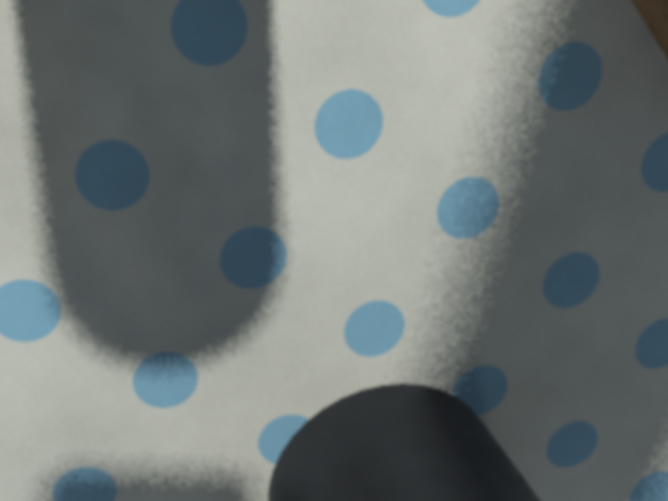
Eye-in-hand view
<question>How much farther away does point 160,483 sit than point 106,180 in cm?</question>
<answer>3.6</answer>
<question>is point 469,106 further away than 40 cm from cam</question>
<answer>no</answer>
<question>What's the distance from my viewpoint to point 647,476 in cm?</question>
<answer>27.4</answer>
<question>Report the depth value at point 647,49. In cm, please.</question>
<answer>21.4</answer>
